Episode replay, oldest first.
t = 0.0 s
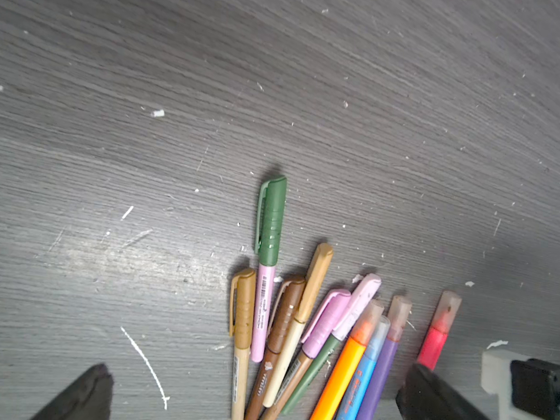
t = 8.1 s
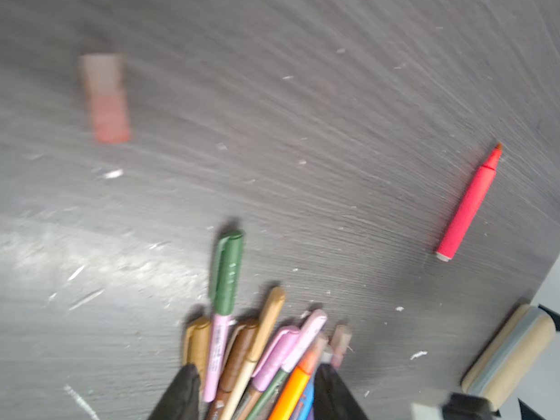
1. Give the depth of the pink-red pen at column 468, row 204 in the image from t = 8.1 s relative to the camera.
32.9cm.
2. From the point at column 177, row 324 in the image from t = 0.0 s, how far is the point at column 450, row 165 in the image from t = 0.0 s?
24.3cm.
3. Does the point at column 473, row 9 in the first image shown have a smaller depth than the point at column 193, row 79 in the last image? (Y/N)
N.
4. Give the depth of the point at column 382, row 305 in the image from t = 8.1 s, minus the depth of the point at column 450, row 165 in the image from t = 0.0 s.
7.1cm.
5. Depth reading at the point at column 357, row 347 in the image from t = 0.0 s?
26.7cm.
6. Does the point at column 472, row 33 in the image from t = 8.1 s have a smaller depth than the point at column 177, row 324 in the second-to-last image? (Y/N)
N.
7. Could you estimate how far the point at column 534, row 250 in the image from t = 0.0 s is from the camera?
34.3cm.
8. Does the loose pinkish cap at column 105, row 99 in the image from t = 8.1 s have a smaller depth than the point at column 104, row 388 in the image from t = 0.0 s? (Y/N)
N.
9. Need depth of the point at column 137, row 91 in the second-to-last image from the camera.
15.8cm.
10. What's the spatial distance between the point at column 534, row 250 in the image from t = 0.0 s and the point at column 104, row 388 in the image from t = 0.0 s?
40.8cm.
